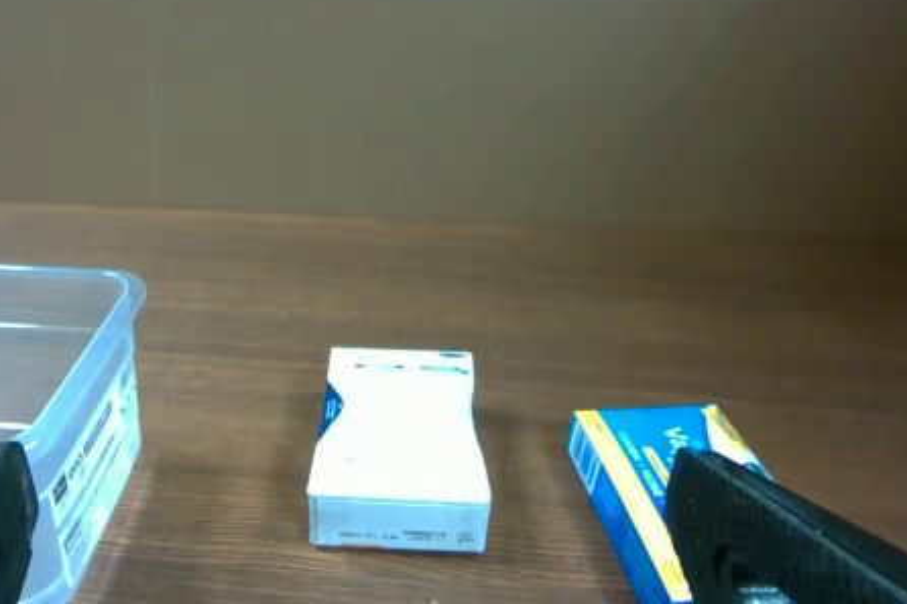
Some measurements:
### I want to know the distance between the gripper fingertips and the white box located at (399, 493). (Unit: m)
The white box located at (399, 493) is 0.204 metres away.

